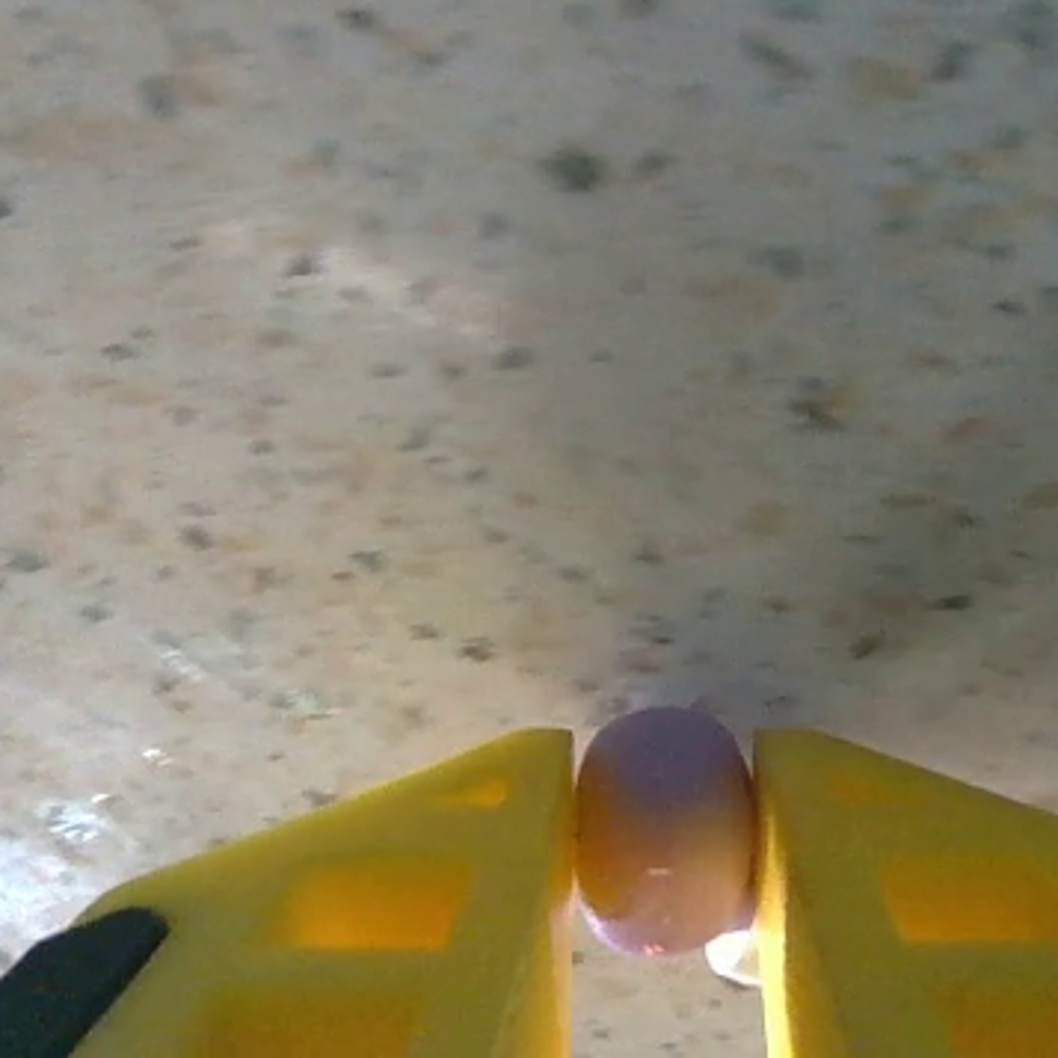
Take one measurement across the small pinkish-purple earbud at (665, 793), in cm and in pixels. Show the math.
Real span ≈ 1.9 cm
Edges: (665, 706), (665, 952)
Apparent span = 952 − 706 = 246 px
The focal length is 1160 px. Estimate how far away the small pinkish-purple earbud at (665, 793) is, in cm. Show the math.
Depth = focal length × real span / apparent span = 1160 × 1.9 / 246 = 9.0 cm
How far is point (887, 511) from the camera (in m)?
0.086
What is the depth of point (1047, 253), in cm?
7.4
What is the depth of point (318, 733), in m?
0.112
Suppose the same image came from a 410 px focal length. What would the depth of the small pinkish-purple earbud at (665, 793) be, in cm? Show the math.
Depth = focal length × real span / apparent span = 410 × 1.9 / 246 = 3.2 cm
